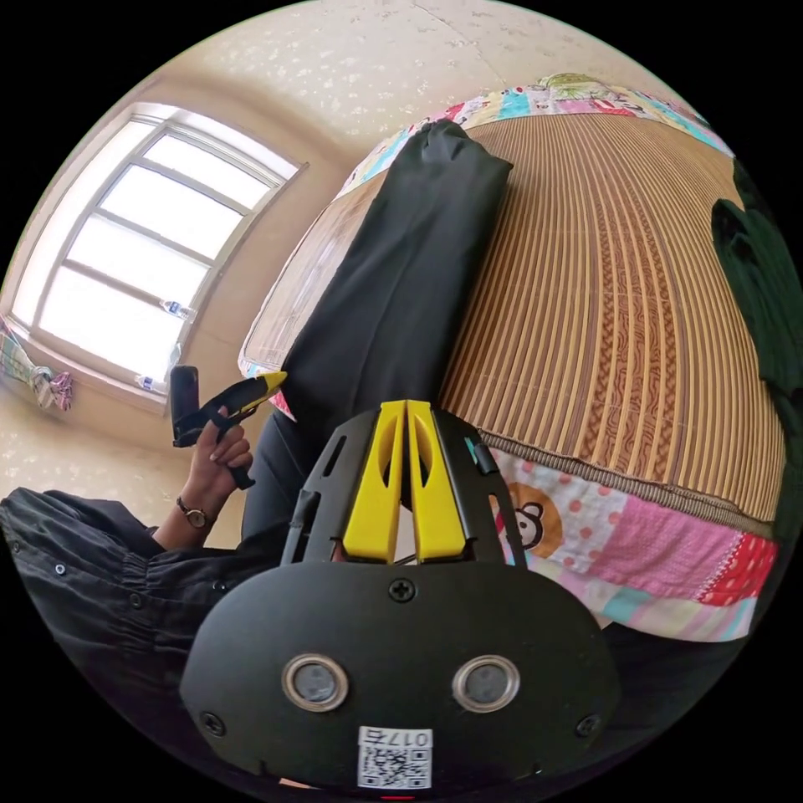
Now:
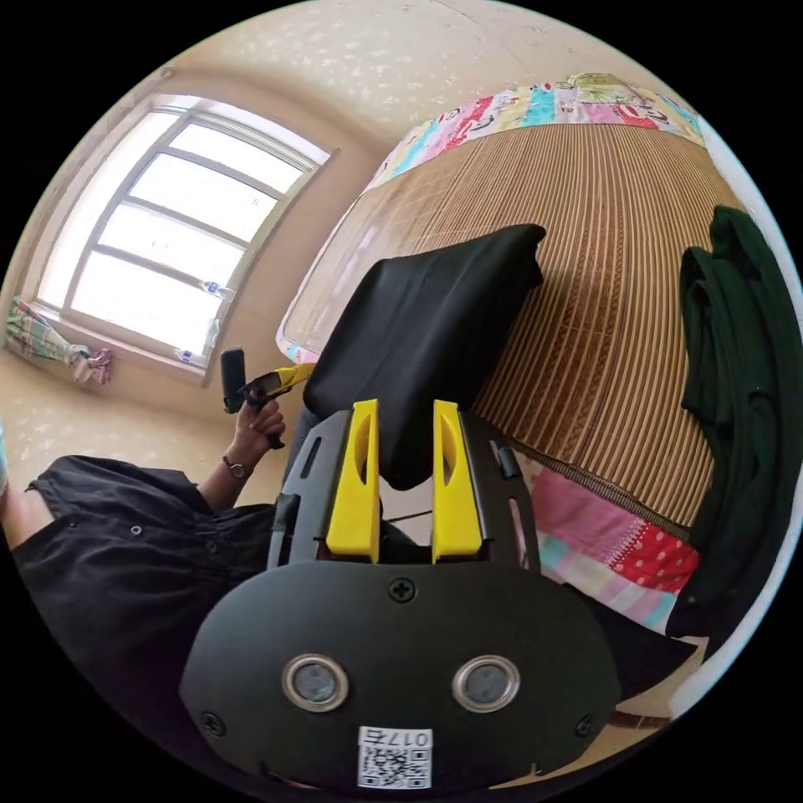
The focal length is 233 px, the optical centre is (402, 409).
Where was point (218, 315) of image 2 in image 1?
[180, 338]
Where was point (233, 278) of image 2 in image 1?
[196, 298]
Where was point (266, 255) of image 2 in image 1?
[229, 273]
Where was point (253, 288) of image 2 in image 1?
[216, 308]
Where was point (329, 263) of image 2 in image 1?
[293, 274]
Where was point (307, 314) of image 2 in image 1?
[267, 331]
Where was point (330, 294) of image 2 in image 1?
[292, 304]
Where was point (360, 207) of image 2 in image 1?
[326, 217]
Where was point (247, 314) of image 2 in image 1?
[208, 336]
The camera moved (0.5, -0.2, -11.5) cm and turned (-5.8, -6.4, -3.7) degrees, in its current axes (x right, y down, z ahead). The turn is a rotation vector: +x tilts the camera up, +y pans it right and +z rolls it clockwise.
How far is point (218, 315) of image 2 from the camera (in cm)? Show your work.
Same point in image 1: (180, 338)
Lens distortion: too large to triangulate
Depth by eye ≈ 129.9 cm
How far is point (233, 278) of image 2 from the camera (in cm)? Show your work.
Same point in image 1: (196, 298)
Lens distortion: too large to triangulate
Depth by eye ≈ 126.1 cm
